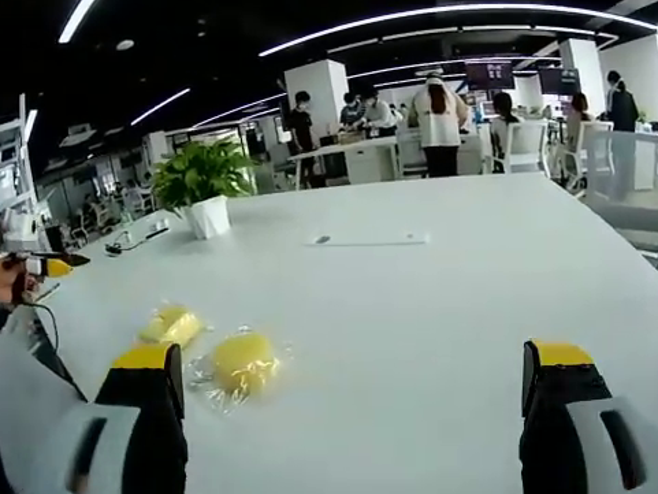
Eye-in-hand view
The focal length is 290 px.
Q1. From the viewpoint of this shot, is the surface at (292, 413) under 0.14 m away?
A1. No

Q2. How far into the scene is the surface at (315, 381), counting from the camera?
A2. 0.31 m

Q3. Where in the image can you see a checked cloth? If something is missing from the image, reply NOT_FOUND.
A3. NOT_FOUND

